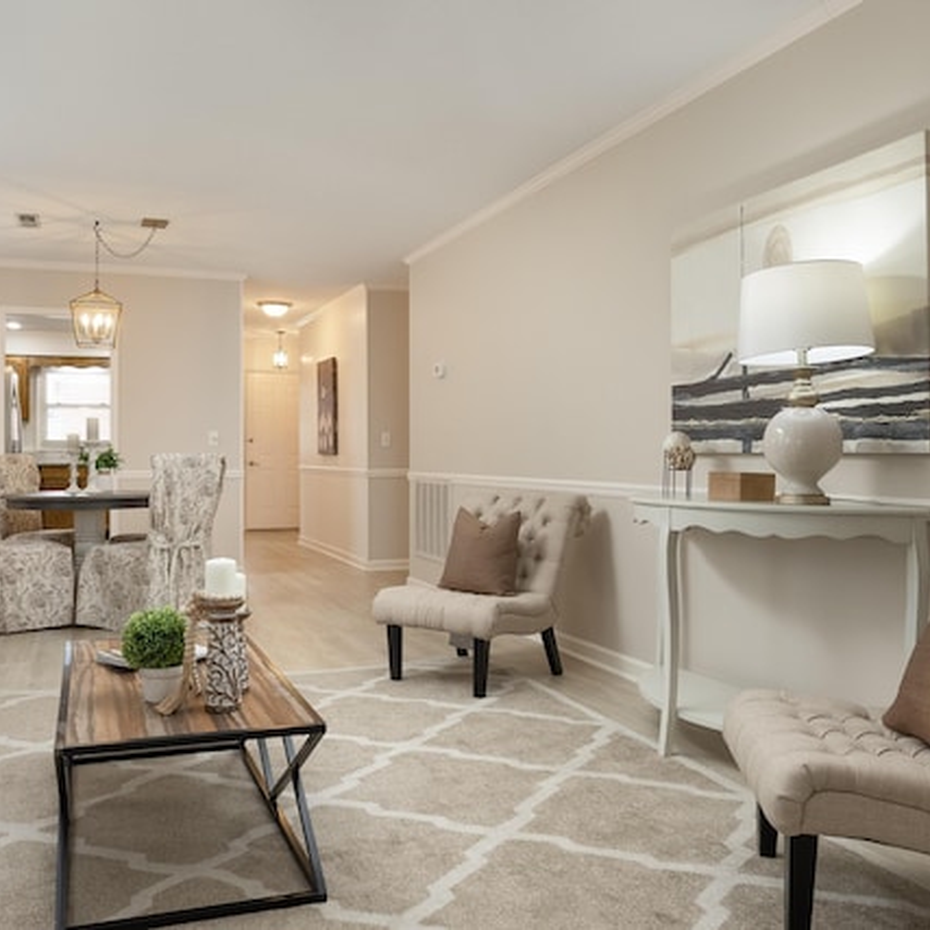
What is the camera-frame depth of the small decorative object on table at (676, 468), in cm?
348.5
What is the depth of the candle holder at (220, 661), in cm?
225.4
